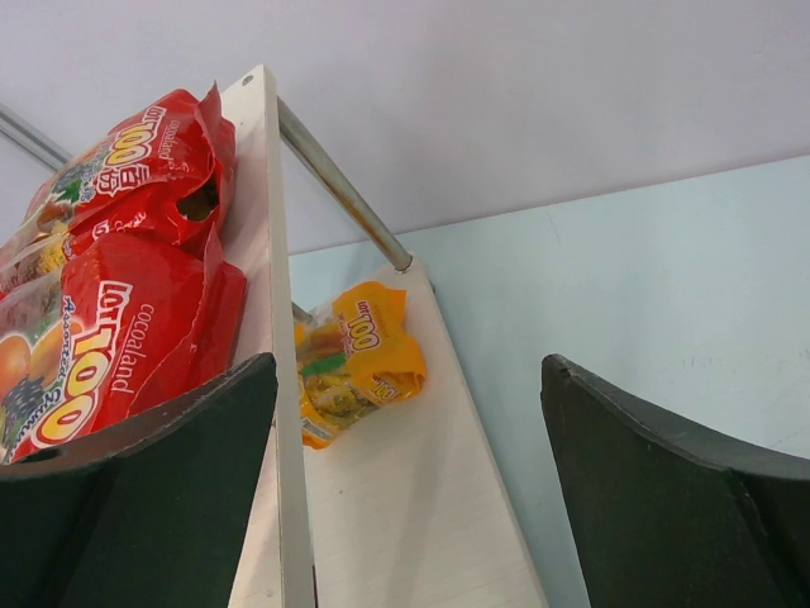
**If the hand keeps moving straight where it points, how far until the fingertips are level with the orange-yellow bag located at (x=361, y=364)? Use m.**
Approximately 0.184 m.

**Which way should the end effector shift to line up with the orange-yellow bag, left or right?**
Left!

